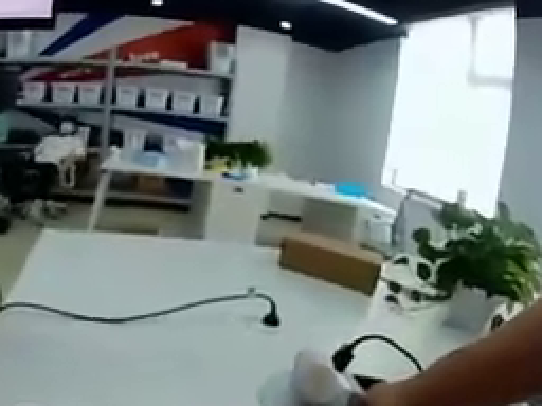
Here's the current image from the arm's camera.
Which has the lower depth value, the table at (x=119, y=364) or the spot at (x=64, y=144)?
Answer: the table at (x=119, y=364)
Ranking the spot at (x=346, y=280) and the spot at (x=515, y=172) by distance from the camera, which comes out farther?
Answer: the spot at (x=515, y=172)
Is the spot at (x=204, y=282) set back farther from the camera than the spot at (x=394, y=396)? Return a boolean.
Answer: true
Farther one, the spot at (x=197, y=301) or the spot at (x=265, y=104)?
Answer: the spot at (x=265, y=104)
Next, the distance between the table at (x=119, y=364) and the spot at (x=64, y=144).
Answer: 4.208 metres
